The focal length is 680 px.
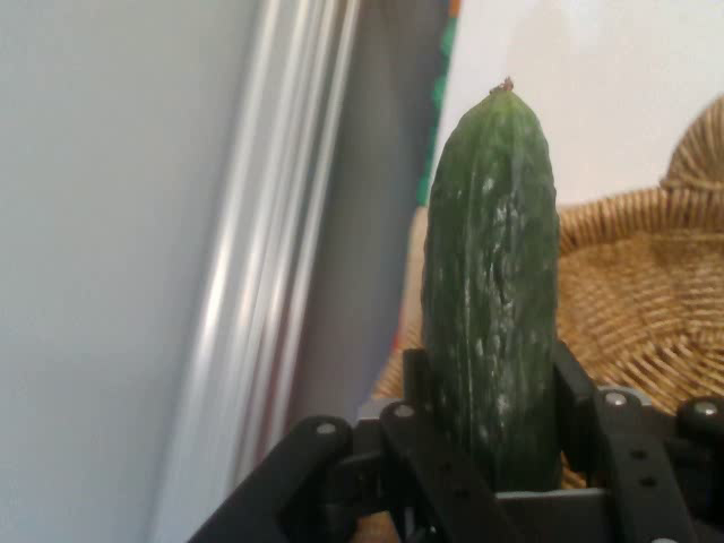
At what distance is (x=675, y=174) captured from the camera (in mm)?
243

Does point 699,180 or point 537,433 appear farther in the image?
point 699,180

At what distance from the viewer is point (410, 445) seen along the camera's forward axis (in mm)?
120

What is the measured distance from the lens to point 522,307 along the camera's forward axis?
0.146 meters

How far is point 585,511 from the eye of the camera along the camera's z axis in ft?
0.358

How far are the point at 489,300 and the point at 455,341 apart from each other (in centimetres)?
1.2

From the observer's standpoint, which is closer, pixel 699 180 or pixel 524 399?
pixel 524 399

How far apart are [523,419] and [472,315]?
0.024m

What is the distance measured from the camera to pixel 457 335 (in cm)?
14.9

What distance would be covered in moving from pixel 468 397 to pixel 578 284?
15.5 centimetres

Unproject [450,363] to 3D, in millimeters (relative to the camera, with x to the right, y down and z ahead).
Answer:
(19, 20, 150)

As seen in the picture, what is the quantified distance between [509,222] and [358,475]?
6.1cm

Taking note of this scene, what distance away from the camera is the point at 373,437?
0.141 meters

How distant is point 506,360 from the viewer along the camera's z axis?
14.6cm

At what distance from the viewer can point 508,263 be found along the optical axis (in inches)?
5.73

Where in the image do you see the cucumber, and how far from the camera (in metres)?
[496, 283], 0.146 metres

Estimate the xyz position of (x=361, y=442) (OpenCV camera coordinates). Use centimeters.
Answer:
(0.0, 3.5, 14.0)
